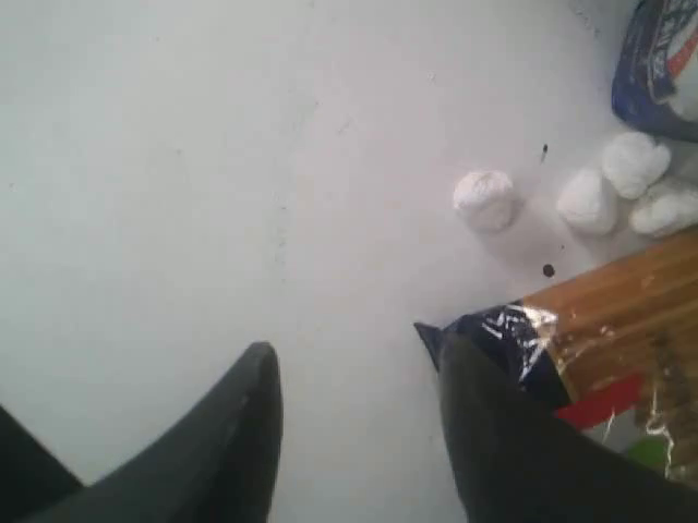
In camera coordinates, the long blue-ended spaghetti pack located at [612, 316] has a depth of 17.5 centimeters.
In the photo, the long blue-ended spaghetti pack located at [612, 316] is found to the right of the gripper.
